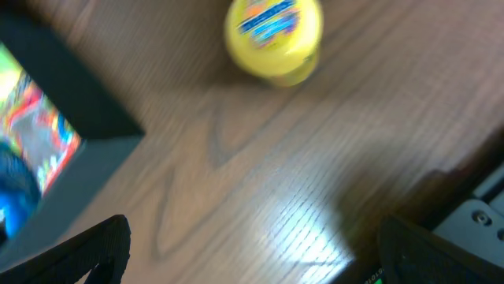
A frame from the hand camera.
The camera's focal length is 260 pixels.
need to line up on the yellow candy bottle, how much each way 13 millimetres right / 70 millimetres up
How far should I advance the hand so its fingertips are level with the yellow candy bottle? 86 millimetres
